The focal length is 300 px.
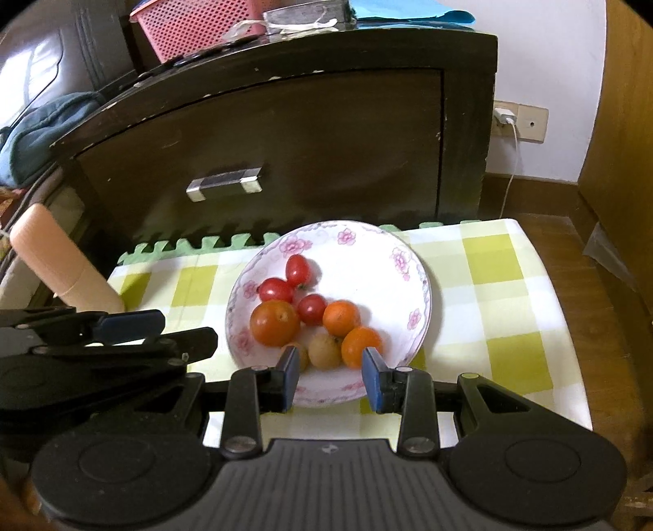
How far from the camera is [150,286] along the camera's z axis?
0.362 metres

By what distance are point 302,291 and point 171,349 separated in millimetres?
183

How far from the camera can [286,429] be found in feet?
0.769

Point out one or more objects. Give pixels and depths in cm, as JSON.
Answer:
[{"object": "checked cloth", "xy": [481, 286], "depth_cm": 27.1}, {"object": "floral bowl", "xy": [383, 262], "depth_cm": 29.2}, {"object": "dark cabinet", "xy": [309, 135], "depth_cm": 26.7}, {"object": "pale round fruit", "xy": [324, 350], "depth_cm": 24.0}]

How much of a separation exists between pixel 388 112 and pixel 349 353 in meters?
0.211

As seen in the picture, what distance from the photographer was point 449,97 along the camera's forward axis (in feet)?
0.699

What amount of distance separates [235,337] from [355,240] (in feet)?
0.497

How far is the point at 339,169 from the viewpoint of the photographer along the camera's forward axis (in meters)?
0.294

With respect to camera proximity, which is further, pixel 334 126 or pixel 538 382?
pixel 334 126

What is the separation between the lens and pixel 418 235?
0.319 m

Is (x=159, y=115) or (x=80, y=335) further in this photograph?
(x=159, y=115)

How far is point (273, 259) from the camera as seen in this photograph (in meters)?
0.313

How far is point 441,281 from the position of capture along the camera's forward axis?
0.935ft

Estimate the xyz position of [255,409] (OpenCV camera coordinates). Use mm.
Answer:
(-18, 32, 72)

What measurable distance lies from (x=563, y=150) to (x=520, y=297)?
2.063 ft

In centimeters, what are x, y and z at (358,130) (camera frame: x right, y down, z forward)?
(2.8, -14.1, 25.7)

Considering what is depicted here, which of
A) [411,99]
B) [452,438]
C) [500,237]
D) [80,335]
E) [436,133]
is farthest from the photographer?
[500,237]

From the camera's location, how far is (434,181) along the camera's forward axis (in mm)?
288
